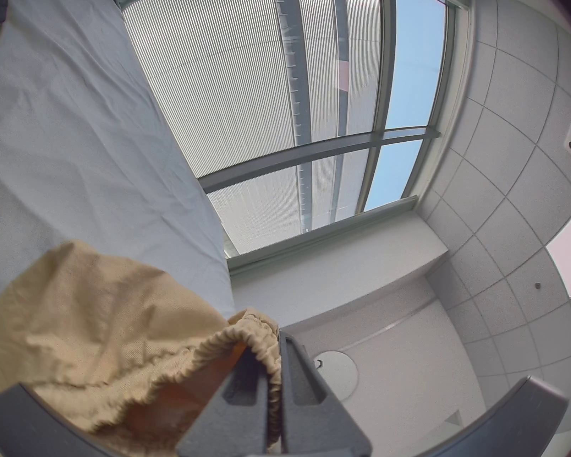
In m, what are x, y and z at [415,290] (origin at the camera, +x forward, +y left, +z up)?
(2.486, -2.064, -0.950)

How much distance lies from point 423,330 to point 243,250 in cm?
284.7

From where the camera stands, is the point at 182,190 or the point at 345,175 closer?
the point at 182,190

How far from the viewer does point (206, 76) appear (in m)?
0.838

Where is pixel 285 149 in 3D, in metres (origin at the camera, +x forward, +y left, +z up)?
(1.459, -0.003, 0.653)

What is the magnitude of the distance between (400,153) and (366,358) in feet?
8.512

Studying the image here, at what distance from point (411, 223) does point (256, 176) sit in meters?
2.305

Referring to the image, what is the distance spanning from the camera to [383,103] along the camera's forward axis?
1.324 m

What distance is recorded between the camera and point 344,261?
2103mm

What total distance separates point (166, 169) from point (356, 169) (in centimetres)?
170.3

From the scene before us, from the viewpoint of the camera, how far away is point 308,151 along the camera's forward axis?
144.4 centimetres

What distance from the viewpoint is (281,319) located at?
173.8 centimetres

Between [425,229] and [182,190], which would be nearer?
[182,190]

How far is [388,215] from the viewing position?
239.6cm

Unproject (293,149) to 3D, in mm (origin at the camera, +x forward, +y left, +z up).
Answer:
(1462, -73, 653)

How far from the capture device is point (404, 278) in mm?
2078

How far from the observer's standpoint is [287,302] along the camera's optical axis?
1.858 m

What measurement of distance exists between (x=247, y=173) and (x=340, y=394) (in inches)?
109.21

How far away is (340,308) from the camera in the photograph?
6.220 feet

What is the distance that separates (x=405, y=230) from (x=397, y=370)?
192.9 cm

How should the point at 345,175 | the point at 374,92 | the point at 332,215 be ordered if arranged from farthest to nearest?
the point at 332,215
the point at 345,175
the point at 374,92

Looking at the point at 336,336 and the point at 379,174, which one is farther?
the point at 336,336

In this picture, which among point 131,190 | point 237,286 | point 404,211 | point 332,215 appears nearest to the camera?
point 131,190
